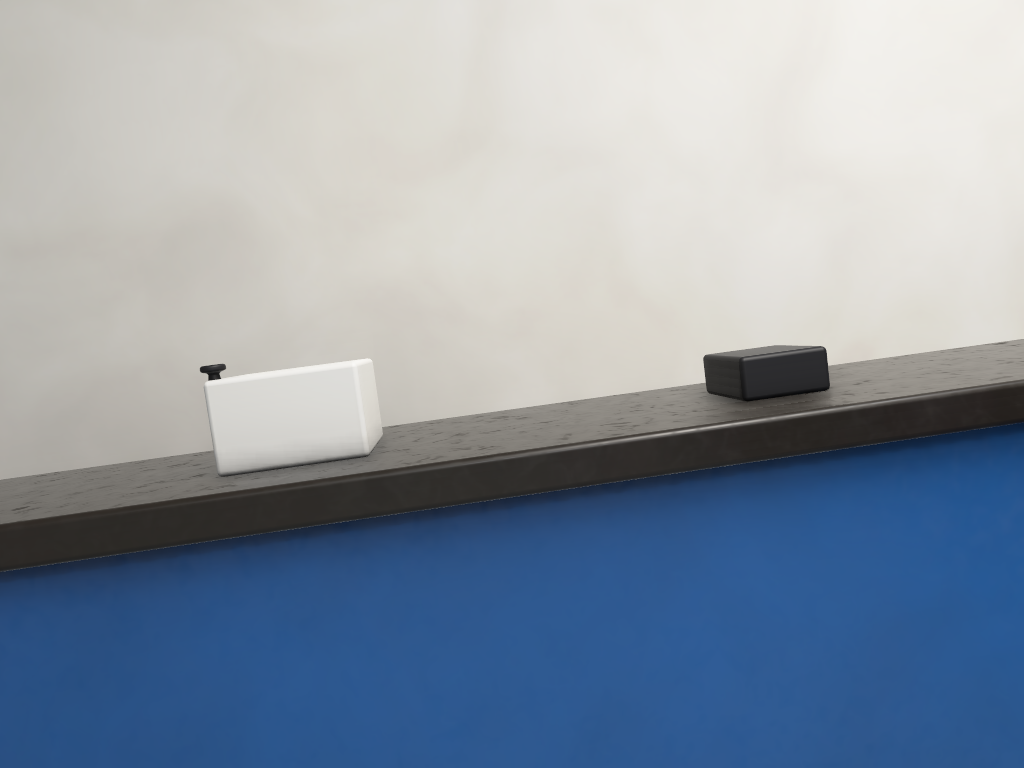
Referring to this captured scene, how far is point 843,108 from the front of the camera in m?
1.592

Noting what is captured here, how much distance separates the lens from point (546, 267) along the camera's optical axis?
5.130ft

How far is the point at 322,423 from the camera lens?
1092 mm

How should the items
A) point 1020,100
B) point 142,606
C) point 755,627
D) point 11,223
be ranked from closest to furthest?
point 142,606, point 755,627, point 11,223, point 1020,100

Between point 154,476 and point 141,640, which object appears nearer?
point 141,640

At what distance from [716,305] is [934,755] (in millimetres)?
881

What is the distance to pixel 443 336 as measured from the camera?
5.103 ft

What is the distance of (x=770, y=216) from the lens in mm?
1594

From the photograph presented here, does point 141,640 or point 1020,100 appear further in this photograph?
point 1020,100

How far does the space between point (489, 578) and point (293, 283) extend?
0.793 m

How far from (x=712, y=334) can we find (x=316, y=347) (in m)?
0.822

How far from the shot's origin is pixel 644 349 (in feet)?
5.216

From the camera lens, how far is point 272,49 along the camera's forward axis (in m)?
1.496

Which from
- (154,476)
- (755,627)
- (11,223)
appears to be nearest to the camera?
(755,627)

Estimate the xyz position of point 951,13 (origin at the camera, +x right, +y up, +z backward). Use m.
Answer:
(0.927, 0.781, -1.598)

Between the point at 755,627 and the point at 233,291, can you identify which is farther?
the point at 233,291

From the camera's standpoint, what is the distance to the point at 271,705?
1.020 meters

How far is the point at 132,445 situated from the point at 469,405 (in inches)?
26.76

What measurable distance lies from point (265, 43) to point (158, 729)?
1231mm

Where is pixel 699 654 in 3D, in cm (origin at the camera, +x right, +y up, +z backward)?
(26.3, -37.9, -106.3)

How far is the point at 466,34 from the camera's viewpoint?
4.998 feet

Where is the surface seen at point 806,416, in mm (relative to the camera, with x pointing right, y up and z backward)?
(390, -43, -1003)

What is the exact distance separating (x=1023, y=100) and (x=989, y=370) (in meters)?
0.827
